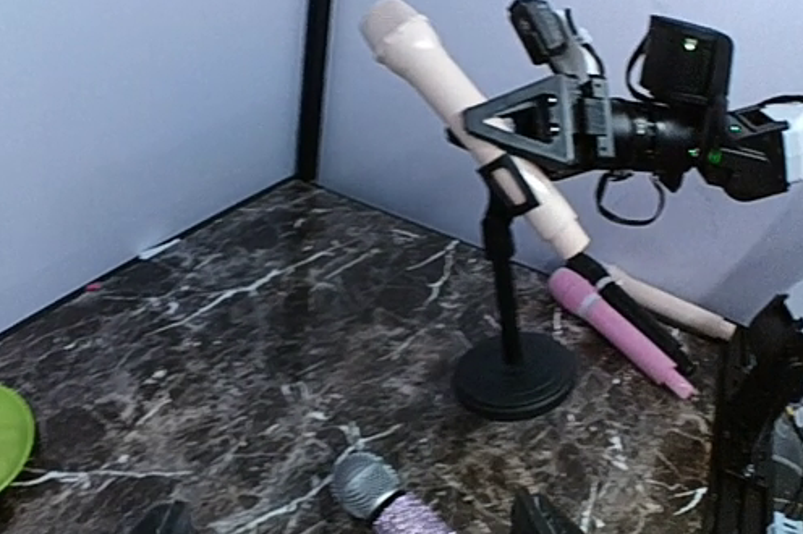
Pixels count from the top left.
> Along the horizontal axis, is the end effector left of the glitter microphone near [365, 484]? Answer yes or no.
Yes
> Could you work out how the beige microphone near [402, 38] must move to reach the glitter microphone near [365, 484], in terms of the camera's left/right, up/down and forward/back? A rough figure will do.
1 inch to the left, 13 inches down, 1 inch forward
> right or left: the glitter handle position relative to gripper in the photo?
Right
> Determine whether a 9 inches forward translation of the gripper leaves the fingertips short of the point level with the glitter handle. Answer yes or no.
No
